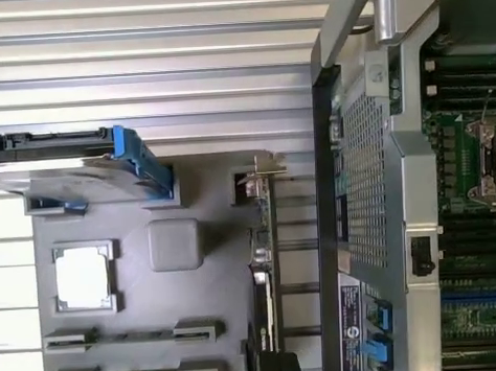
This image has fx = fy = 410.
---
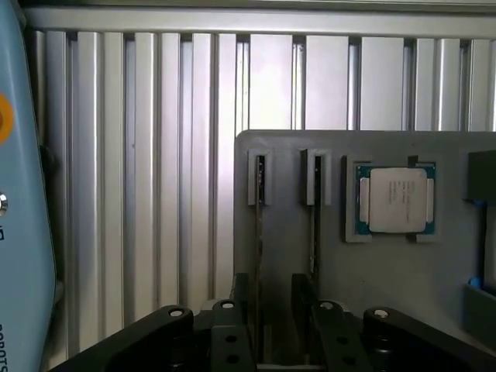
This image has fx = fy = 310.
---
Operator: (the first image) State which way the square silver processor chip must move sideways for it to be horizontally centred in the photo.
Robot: right
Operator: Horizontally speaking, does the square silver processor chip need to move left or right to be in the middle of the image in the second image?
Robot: left
